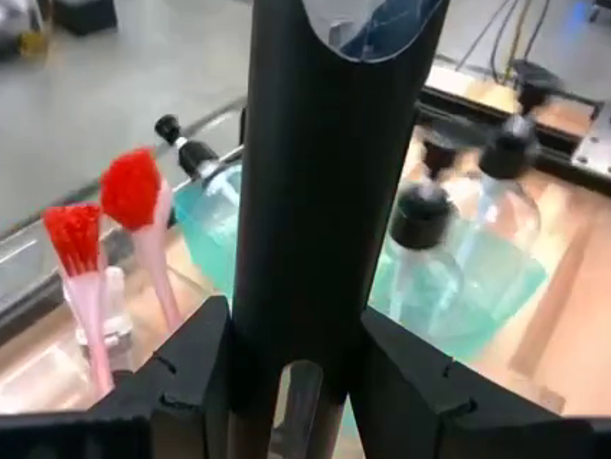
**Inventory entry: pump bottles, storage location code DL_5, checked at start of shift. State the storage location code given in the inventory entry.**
DL_5

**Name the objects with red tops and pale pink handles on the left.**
They are brushes with red bristles.

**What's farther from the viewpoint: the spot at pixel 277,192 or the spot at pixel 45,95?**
The spot at pixel 45,95

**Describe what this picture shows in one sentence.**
A gripper's black jaws hold a dark tube above a wooden surface with red-bristled brushes, clear bottles with black tops and translucent teal containers.

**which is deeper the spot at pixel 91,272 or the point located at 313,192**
The spot at pixel 91,272

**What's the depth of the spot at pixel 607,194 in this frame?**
~22.0 in

